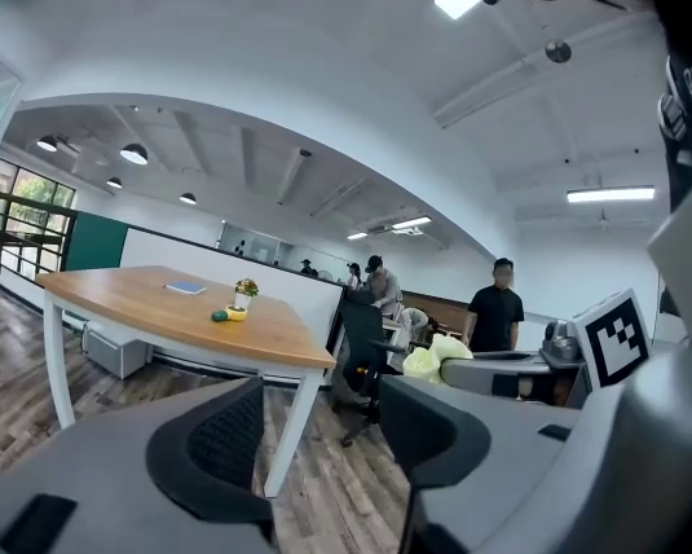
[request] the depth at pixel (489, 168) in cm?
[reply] 265
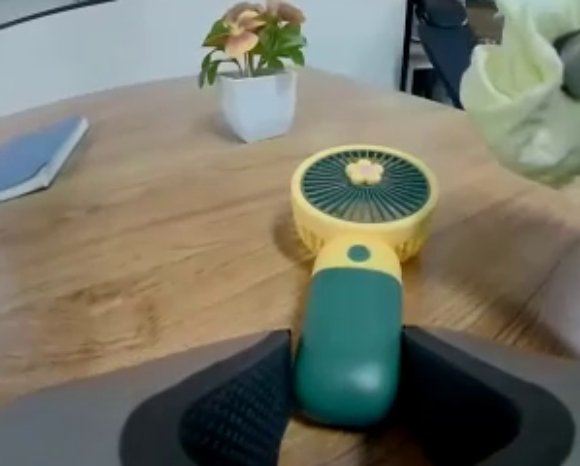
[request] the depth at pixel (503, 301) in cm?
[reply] 12
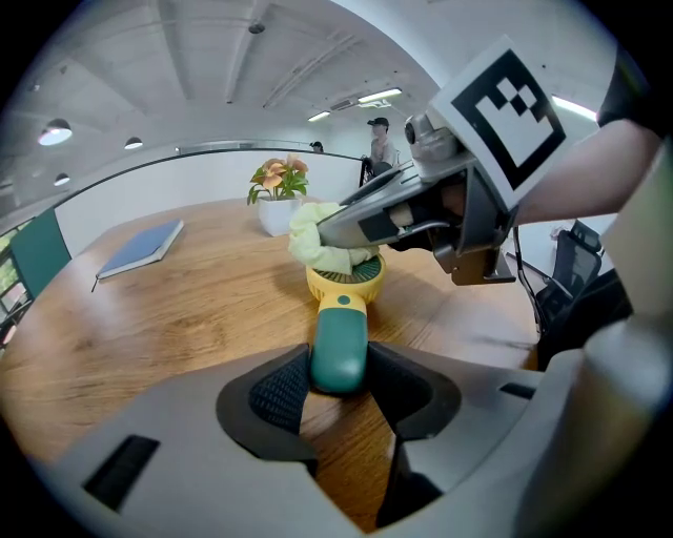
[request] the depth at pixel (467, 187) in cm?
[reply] 6
